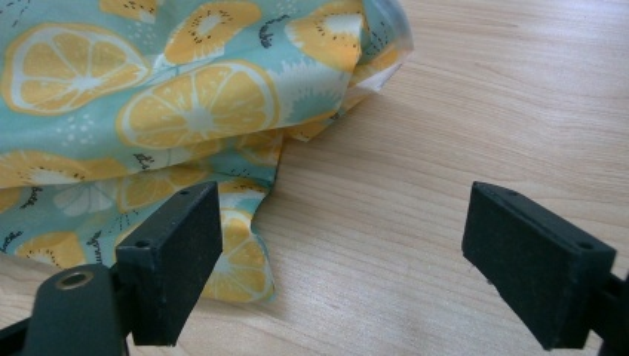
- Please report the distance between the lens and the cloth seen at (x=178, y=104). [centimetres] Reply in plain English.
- Measured from the camera, the cloth seen at (x=178, y=104) is 13.3 centimetres away.
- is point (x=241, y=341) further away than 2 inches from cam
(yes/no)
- Yes.
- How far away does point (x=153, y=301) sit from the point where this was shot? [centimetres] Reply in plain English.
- From where the picture was taken, point (x=153, y=301) is about 6.6 centimetres away.
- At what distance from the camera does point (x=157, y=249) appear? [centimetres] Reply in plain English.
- Along the camera's viewing axis, point (x=157, y=249) is 6.5 centimetres out.
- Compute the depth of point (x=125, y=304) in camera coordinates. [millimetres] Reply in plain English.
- From the lens, point (x=125, y=304) is about 63 millimetres away.
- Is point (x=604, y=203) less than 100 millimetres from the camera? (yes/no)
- No.
